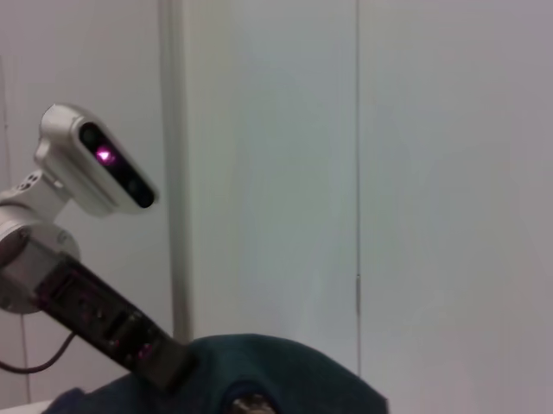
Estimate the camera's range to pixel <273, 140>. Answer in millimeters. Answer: The depth is 774 millimeters.
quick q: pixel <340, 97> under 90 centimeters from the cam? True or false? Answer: True
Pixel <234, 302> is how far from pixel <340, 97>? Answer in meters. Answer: They're about 0.519 meters apart.
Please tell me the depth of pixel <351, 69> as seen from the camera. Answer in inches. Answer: Depth: 22.7 inches.
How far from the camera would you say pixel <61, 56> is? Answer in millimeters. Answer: 1301 millimeters from the camera.
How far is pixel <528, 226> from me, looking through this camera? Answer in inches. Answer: About 15.8 inches.
